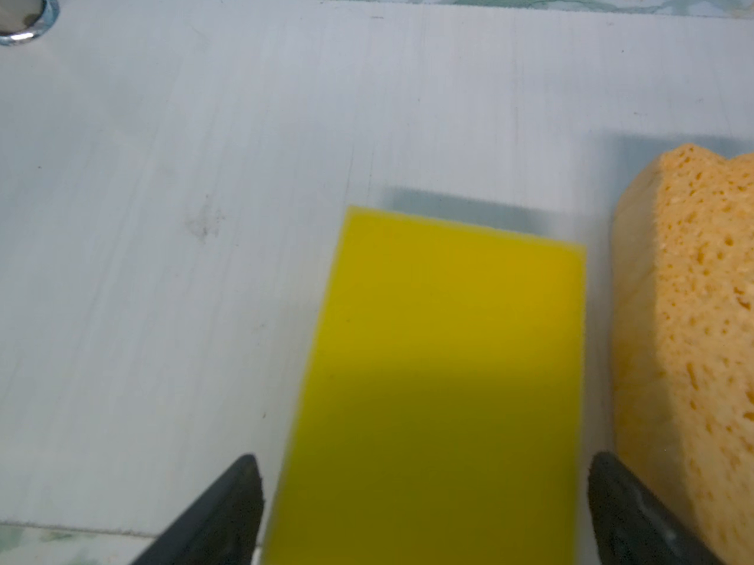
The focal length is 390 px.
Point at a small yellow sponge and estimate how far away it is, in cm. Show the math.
Pixel: (438, 371)
Edges: (300, 393), (579, 440)
Size in the image = sqrt((579 - 300)^2 + (440 - 393)^2) = 283 px
Real size ≈ 6.8 cm
Depth = focal length * real size / size in the image = 390 * 6.8 / 283 = 9.4 cm
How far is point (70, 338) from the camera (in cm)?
12.8
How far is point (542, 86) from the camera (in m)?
0.164
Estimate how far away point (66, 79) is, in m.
0.166
